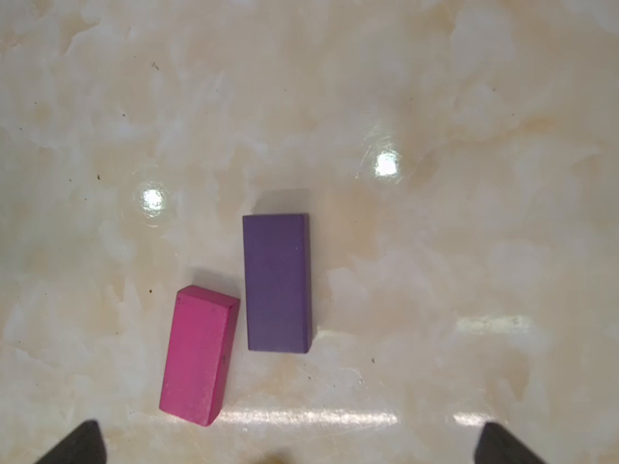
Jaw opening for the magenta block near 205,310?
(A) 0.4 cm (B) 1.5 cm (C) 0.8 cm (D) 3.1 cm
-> (D)
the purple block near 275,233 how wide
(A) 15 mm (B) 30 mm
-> (B)
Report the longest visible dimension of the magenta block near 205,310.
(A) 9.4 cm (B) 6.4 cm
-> (B)
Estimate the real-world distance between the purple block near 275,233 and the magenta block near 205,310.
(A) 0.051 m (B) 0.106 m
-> (A)
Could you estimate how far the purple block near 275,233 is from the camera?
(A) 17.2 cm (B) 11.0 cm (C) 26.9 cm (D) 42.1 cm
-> (A)
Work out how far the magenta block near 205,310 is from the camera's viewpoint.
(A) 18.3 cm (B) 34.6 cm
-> (A)
